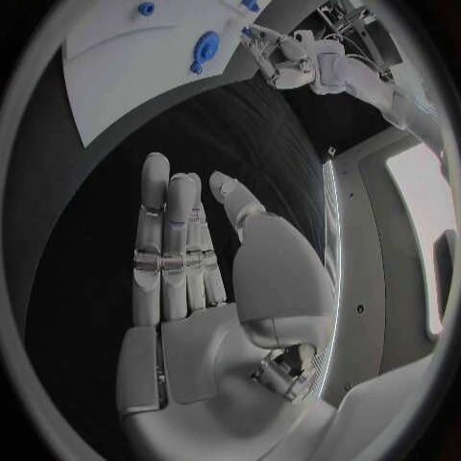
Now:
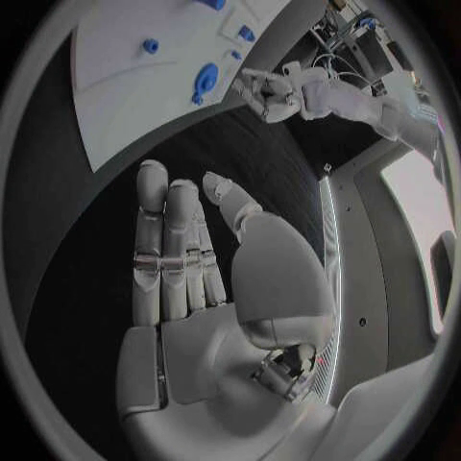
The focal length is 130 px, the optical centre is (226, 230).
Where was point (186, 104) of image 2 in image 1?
[185, 73]
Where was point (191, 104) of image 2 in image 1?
[190, 73]
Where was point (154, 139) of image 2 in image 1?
[150, 111]
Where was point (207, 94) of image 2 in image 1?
[207, 64]
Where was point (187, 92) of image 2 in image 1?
[186, 60]
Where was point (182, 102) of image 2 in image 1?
[181, 71]
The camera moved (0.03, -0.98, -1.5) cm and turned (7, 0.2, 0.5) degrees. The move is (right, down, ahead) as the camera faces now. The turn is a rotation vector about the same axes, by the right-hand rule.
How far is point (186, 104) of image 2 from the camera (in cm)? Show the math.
Match in image 1: (185, 73)
Lens distortion: too large to triangulate
Depth ≈ 23.3 cm
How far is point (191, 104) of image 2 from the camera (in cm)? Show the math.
Match in image 1: (190, 73)
Lens distortion: too large to triangulate
Depth ≈ 24.7 cm
